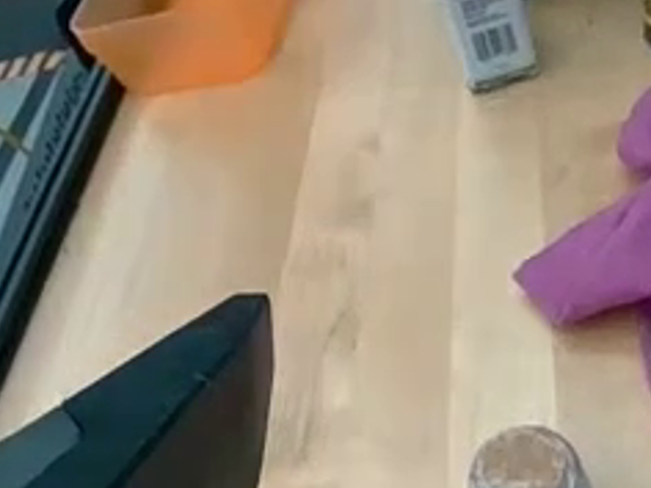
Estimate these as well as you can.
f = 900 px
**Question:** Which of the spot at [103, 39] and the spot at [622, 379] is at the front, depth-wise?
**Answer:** the spot at [622, 379]

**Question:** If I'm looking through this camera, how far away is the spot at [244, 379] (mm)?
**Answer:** 91 millimeters

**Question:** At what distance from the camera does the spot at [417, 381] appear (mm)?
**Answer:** 411 millimeters

